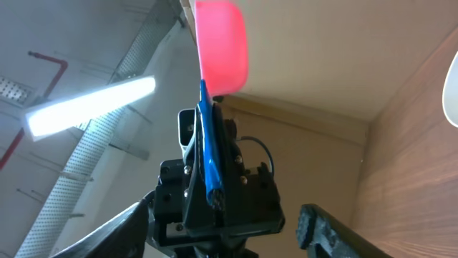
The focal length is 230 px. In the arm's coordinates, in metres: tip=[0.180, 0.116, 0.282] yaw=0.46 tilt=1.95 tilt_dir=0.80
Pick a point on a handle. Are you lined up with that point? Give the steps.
Handle: at (209, 151)
Spot straight below the gripper: right of the picture
Gap right in the picture ≈ 0.035 m, ignoring height (the point only appears left of the landing spot because of the viewpoint)
Gap up in the picture ≈ 0.010 m
Picture right, in the arm's axes = (cos(yaw), sin(yaw)) = (cos(0.46), sin(0.46)) = (0.896, 0.444)
Picture up, in the arm's axes = (-sin(yaw), cos(yaw)) = (-0.444, 0.896)
Move = gap right × picture right + gap up × picture up = 0.035 × (0.896, 0.444) + 0.010 × (-0.444, 0.896) = (0.027, 0.025) m
Target = tip + move = (0.180, 0.116) + (0.027, 0.025) = (0.207, 0.141) m
Length of the move = √(0.027² + 0.025²) = 0.037 m
Lined up (within 0.02 m)? 0.037 ≥ 0.02, so no
